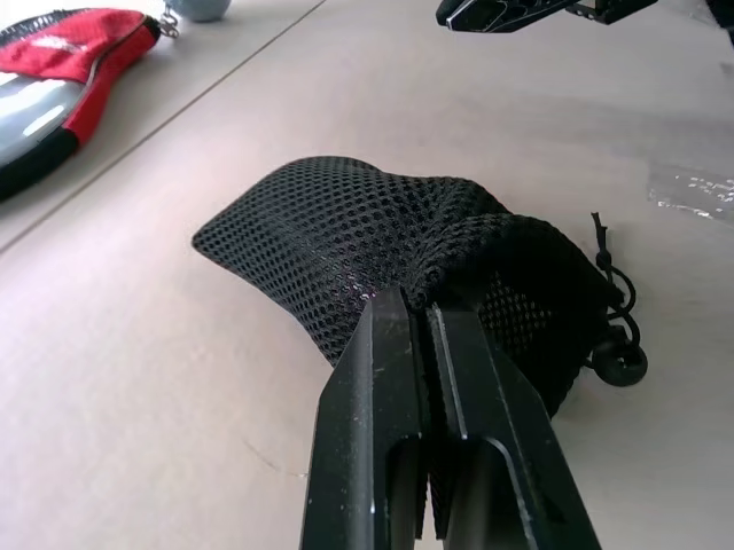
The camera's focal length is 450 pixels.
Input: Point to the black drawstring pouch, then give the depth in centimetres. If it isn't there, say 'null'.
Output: <401, 258>, 11.8 centimeters
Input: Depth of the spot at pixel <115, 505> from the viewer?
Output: 12.2 centimeters
